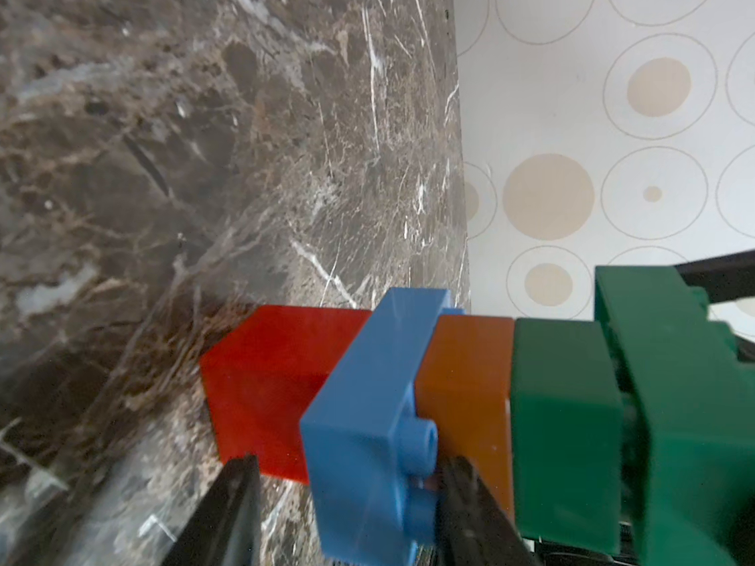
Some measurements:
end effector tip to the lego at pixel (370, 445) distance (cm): 1.9
